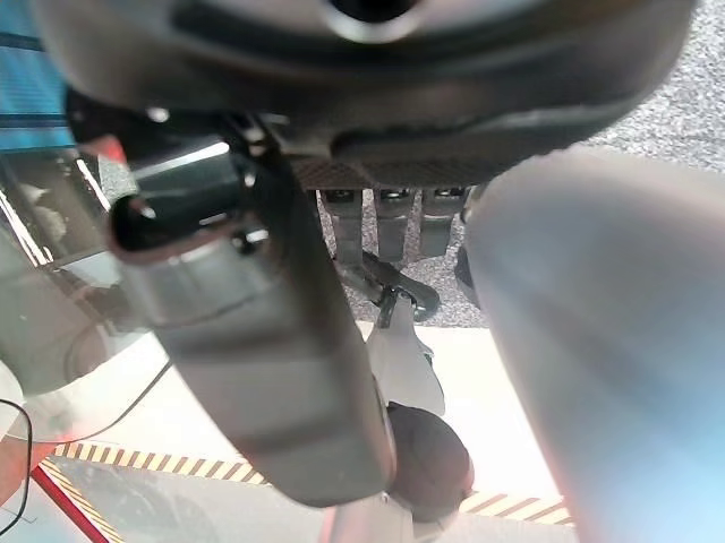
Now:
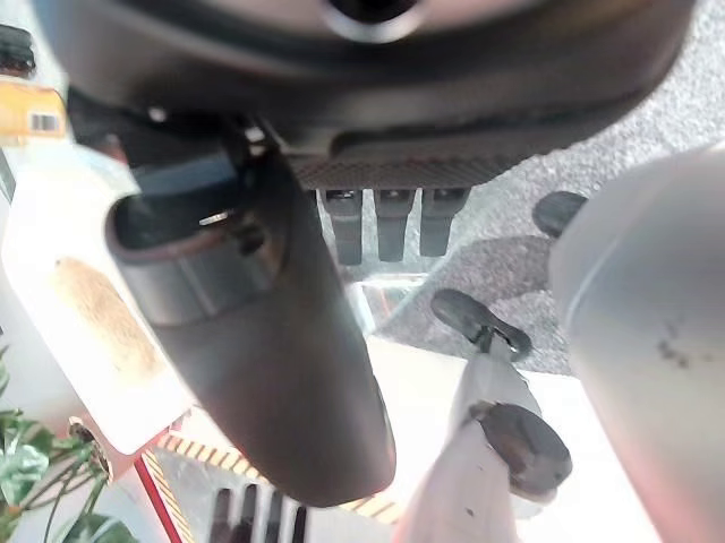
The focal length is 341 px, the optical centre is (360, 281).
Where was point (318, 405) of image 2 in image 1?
moved
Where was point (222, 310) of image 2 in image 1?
on the gripper
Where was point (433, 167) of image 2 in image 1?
on the gripper
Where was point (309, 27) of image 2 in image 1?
on the gripper
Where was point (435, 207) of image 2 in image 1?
on the gripper
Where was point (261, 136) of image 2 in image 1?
on the gripper
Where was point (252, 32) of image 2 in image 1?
on the gripper
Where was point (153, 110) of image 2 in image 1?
on the gripper
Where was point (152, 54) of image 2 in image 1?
on the gripper
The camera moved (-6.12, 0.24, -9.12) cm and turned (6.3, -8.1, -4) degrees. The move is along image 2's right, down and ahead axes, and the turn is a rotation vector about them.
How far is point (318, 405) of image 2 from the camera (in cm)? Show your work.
Same point in image 1: it moved, so can't triangulate
Depth ≈ 7.9 cm
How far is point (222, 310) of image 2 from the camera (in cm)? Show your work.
Same point in image 1: it moves with the camera, so can't triangulate
Depth ≈ 6.2 cm
